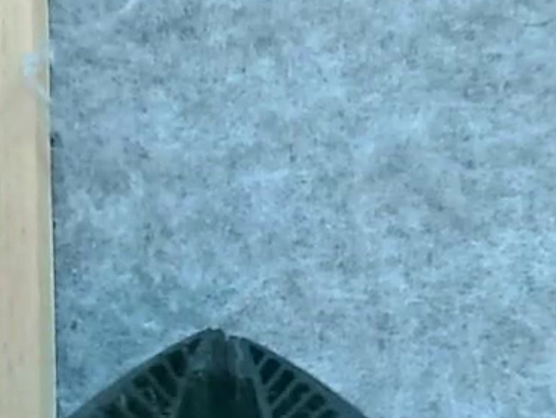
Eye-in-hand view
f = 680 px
Depth reading at the tray at (18, 161)?
A. 0.141 m
B. 0.278 m
Answer:
A.
Compute the depth of pixel (455, 193) in camera coordinates.
A. 0.089 m
B. 0.143 m
Answer:
B.
What depth does the camera see pixel (199, 385) at?
A. 0.031 m
B. 0.058 m
C. 0.202 m
D. 0.108 m
Answer:
D.
How far off is pixel (468, 317) from whoever took this picture?
A. 0.137 m
B. 0.068 m
C. 0.276 m
D. 0.034 m
Answer:
A.
What's the range from the camera to pixel (299, 241)?
A. 0.044 m
B. 0.079 m
C. 0.142 m
Answer:
C.
